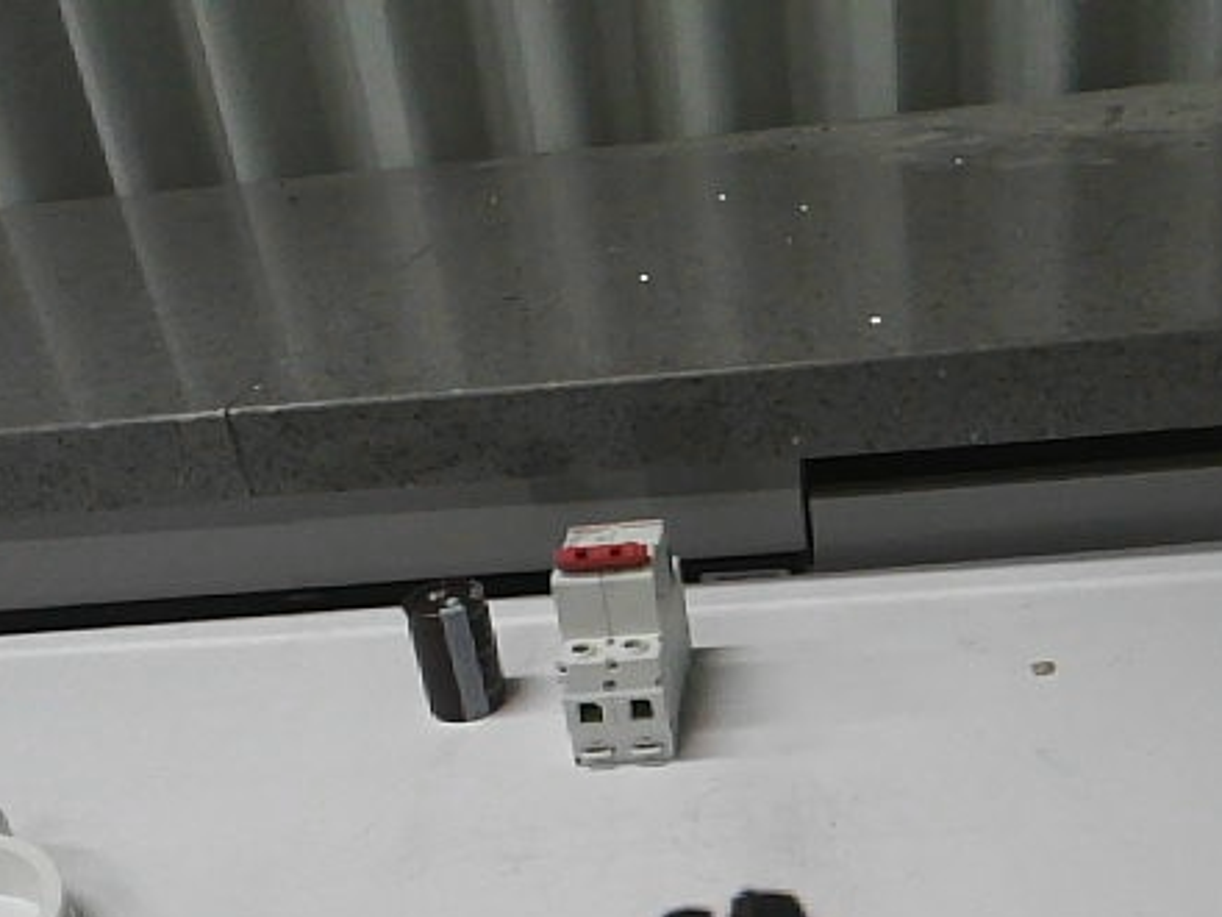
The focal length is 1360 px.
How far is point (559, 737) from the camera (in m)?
0.489
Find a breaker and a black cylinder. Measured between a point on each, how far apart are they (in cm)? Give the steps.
Breaker: pixel (617, 590), depth ≈ 45.3 cm
Black cylinder: pixel (451, 612), depth ≈ 48.5 cm
Gap across the image ≈ 6.2 cm
Depth gap = 48.5 - 45.3 = 3.2 cm
Distance = sqrt(gap across the image^2 + depth gap^2) = sqrt(6.2^2 + 3.2^2) = 7.0 cm
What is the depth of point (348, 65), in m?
1.047
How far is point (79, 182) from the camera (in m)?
1.109
